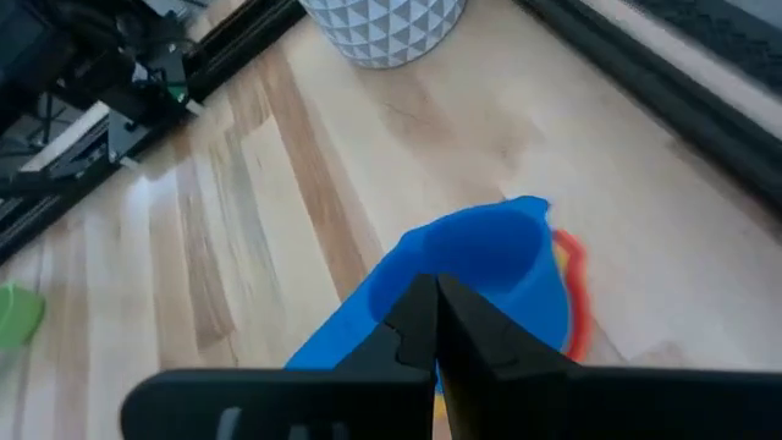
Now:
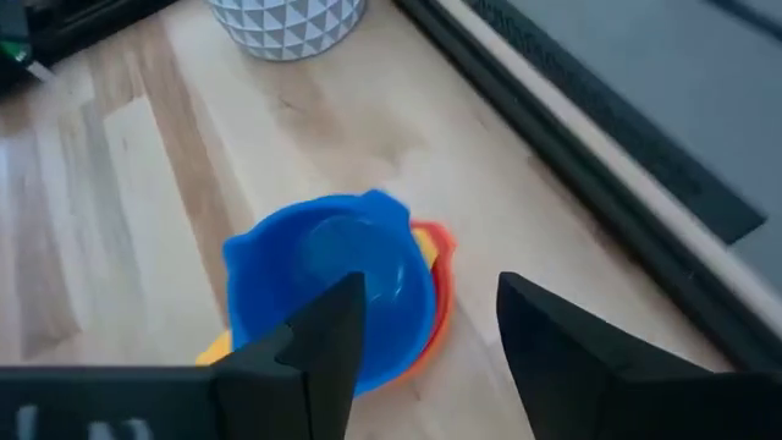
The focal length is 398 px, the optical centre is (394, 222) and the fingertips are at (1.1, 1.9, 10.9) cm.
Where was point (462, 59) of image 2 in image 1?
[578, 36]
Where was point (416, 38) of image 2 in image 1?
[526, 23]
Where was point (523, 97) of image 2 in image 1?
[655, 66]
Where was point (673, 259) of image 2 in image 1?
out of view
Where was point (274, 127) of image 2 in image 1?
[385, 134]
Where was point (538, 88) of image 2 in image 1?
[672, 50]
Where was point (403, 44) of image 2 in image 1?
[512, 32]
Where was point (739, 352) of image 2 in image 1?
out of view
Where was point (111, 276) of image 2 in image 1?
[256, 280]
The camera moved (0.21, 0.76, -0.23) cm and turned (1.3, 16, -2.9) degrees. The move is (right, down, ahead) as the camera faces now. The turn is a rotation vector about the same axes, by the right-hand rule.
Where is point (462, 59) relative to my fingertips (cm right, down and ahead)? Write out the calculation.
Same point in image 1: (578, 36)
Lens distortion: small
Corrected for the turn = (578, 36) rotated by (-1.3, -16, 2.9) degrees = (462, 68)
Parallax in y = 68 - 59 = 9 px, too small to triangulate
Depth by eye ≈ 28.7 cm
Right of the camera ≈ 5.0 cm
Down from the camera ≈ -11.9 cm
From the fingertips = (right, down, depth) - fingertips = (5.0, -11.9, 28.7) - (1.1, 1.9, 10.9) = (3.9, -13.8, 17.8) cm
Would the fingertips close on that exact spot? no
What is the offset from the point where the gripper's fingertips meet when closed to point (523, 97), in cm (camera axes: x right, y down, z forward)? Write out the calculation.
Same point in image 1: (655, 66)
Lens distortion: small
Corrected for the turn = (655, 66) rotated by (-1.3, -16, 2.9) degrees = (522, 104)
Parallax in y = 104 - 97 = 7 px, too small to triangulate
Depth by eye ≈ 25.8 cm
Right of the camera ≈ 8.5 cm
Down from the camera ≈ -8.2 cm
From the fingertips = (right, down, depth) - fingertips = (8.5, -8.2, 25.8) - (1.1, 1.9, 10.9) = (7.4, -10.1, 14.9) cm
Would the fingertips close on that exact spot? no
